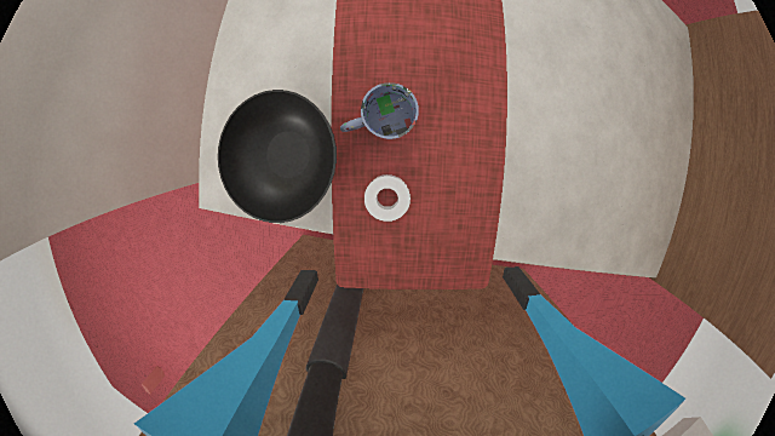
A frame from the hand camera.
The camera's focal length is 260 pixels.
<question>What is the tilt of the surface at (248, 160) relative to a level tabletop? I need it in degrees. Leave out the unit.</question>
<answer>41</answer>
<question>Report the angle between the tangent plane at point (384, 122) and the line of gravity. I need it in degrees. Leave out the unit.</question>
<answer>90</answer>
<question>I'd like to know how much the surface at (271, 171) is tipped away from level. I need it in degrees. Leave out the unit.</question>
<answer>7</answer>
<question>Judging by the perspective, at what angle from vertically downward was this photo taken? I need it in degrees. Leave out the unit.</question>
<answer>16</answer>
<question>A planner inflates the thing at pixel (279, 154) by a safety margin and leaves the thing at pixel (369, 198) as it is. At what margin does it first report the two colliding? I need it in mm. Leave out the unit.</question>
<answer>54</answer>
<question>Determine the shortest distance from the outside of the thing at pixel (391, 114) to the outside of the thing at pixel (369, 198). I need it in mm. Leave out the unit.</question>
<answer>53</answer>
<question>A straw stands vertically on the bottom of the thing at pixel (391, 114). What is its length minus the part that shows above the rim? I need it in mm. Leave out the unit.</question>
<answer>53</answer>
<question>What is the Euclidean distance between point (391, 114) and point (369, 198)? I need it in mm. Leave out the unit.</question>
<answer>125</answer>
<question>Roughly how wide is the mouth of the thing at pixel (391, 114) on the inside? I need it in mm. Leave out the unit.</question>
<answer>66</answer>
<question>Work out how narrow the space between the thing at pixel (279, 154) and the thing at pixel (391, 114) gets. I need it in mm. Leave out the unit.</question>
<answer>12</answer>
